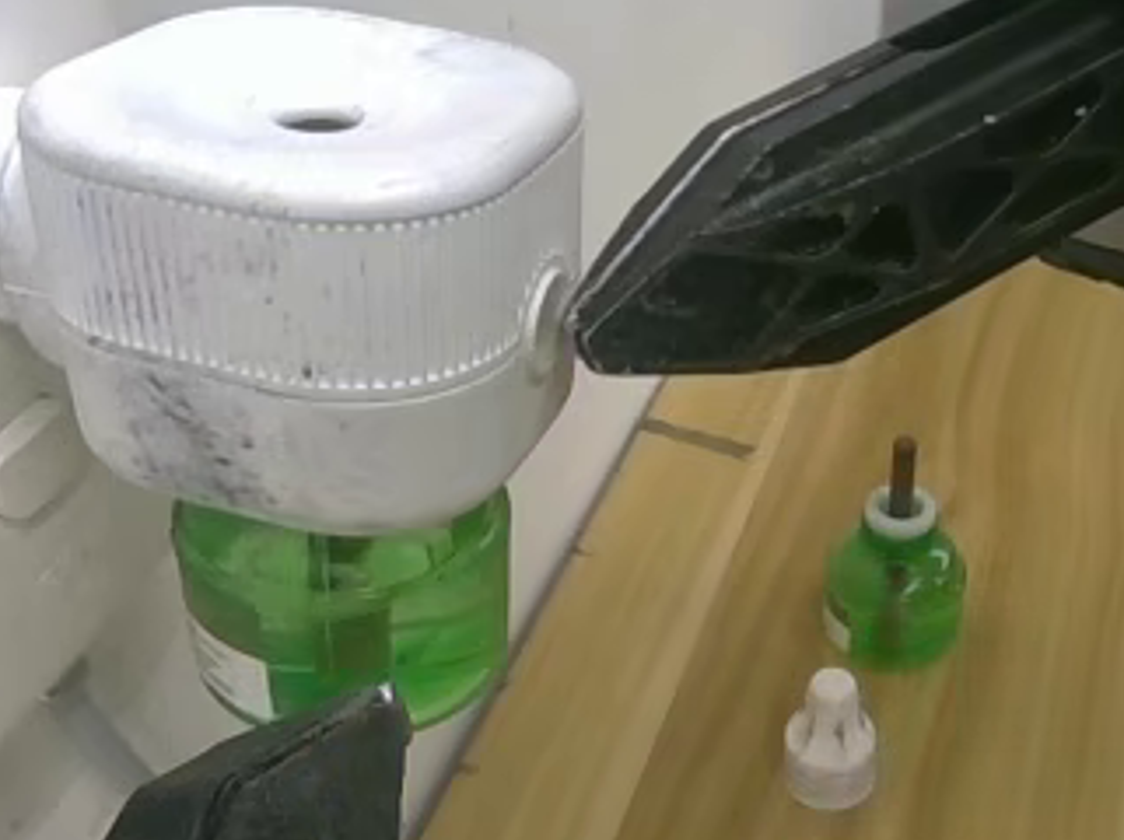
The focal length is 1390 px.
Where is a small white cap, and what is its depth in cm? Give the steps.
Pixel: (831, 743)
Endpoints: (831, 666), (831, 810)
Apparent span = 810 - 666 = 144 px
Real span ≈ 4.0 cm
Depth = focal length × real span / apparent span = 1390 × 4.0 / 144 = 38.6 cm
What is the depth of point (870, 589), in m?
0.418
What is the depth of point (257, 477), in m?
0.151
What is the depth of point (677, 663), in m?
0.426
